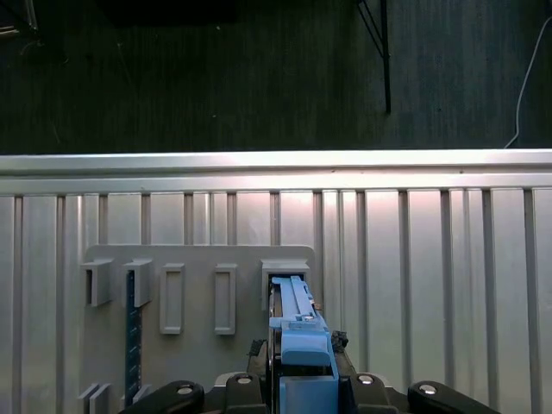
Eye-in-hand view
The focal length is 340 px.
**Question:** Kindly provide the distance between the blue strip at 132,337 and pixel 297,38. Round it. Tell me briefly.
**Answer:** Just about 114 centimetres.

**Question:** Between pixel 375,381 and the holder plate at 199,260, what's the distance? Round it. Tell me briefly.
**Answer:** roughly 22 centimetres

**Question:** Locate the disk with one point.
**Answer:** I'd need a view that shows the disk, and this one doesn't.

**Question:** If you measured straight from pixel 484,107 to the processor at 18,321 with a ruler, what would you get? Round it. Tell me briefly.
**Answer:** There isn't a processor in this view.

